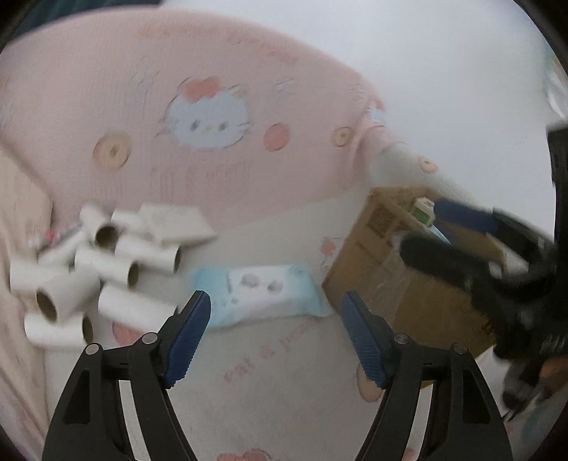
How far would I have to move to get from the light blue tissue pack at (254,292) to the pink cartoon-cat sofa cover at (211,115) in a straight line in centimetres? 33
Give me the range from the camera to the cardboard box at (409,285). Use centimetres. 22
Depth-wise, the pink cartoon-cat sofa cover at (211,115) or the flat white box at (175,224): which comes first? flat white box
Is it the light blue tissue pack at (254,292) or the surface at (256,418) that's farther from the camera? light blue tissue pack at (254,292)
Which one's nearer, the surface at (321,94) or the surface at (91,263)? surface at (91,263)
